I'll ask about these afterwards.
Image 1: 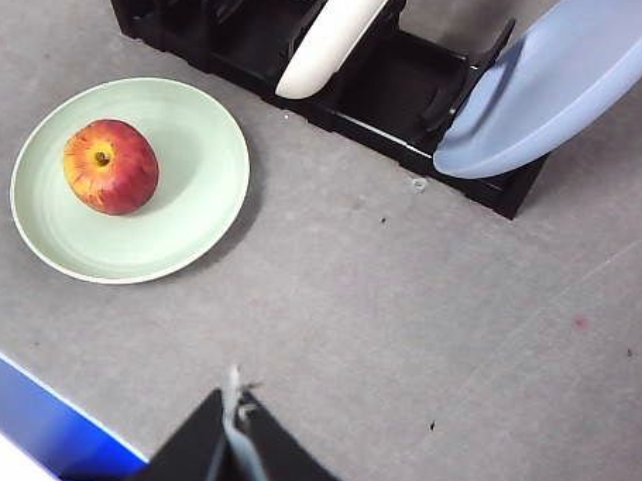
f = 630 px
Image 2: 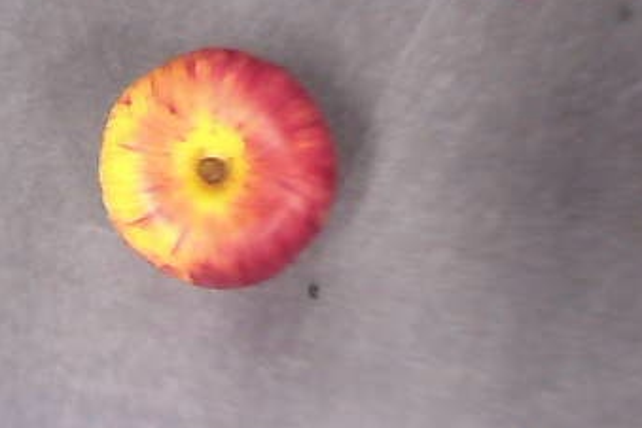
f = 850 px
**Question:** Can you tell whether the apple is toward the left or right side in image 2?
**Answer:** Left.

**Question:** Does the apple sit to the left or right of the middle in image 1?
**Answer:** Left.

